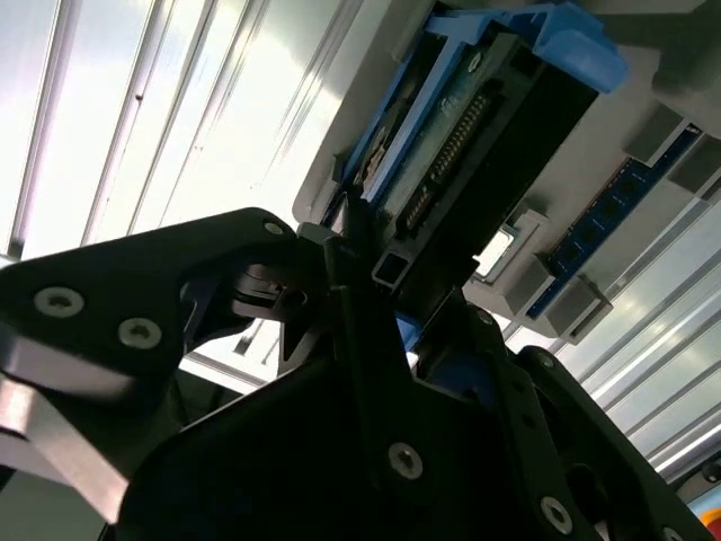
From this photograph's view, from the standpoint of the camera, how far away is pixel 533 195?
0.853ft

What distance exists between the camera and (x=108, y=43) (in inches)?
8.96

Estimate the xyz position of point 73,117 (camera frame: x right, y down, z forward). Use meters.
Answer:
(-0.159, -0.084, 0.247)

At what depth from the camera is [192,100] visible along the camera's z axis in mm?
242

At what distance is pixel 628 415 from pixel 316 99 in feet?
1.142

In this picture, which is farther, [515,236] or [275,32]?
[515,236]

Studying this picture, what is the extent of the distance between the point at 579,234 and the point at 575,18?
0.638 feet

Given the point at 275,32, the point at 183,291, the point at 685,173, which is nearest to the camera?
the point at 183,291

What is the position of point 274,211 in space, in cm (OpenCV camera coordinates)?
(-5.2, -3.5, 27.5)

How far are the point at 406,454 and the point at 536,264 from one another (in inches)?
9.27

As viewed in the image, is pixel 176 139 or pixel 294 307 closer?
pixel 294 307

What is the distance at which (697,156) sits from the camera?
0.242m

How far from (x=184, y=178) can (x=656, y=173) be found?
0.853 feet

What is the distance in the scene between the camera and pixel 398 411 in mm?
73

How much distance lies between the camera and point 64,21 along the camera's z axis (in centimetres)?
22.3

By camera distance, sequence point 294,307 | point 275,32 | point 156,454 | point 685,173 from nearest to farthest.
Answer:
1. point 156,454
2. point 294,307
3. point 275,32
4. point 685,173

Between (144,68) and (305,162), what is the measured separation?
3.82 inches

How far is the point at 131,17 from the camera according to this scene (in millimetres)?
222

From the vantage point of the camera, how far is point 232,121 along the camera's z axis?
24.8 centimetres

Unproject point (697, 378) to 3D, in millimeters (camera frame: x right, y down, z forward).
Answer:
(266, 86, 346)

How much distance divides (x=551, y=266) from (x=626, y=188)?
0.196ft

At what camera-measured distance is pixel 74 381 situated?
0.062m

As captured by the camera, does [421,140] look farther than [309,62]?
No
